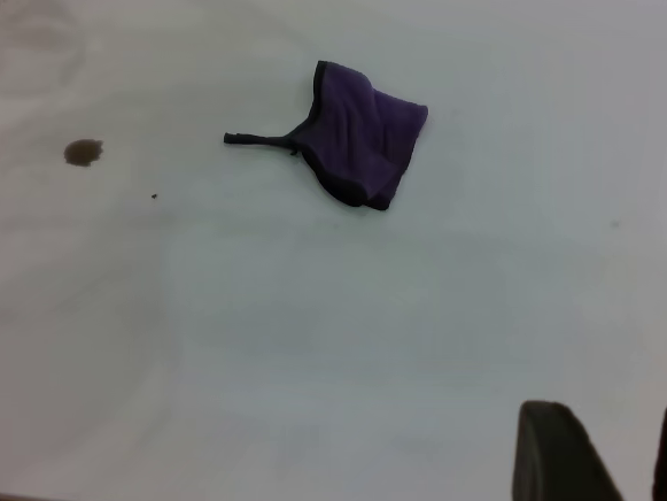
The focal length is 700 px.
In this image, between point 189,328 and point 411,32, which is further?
point 411,32

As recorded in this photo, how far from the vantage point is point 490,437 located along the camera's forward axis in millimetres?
478

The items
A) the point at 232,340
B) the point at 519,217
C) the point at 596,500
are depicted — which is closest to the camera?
the point at 596,500

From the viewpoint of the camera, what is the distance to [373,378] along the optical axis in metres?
0.502

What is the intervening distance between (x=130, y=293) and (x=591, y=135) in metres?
0.416

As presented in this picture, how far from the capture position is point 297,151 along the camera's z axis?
616mm

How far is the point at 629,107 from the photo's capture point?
0.639 metres

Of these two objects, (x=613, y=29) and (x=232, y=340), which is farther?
(x=613, y=29)

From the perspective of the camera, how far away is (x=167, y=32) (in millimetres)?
699

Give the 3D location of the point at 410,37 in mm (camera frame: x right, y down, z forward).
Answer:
(76, -210, 692)

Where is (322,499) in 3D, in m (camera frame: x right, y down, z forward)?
(-0.008, 0.163, 0.458)

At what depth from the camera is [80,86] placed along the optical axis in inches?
25.98

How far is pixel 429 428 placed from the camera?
0.482 meters

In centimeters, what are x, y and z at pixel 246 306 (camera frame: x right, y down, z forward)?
(-6.7, 4.3, 53.4)

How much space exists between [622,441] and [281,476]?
0.232 meters

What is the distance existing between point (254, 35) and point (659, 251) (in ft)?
1.384

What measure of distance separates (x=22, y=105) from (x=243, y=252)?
0.266m

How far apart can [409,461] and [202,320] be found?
0.604 ft

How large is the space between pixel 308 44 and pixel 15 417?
0.424 meters

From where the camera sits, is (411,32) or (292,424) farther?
(411,32)

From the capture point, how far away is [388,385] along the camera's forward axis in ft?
1.636

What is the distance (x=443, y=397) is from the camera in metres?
0.494

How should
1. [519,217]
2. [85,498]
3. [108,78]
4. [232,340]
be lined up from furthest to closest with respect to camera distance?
[108,78] > [519,217] > [232,340] > [85,498]
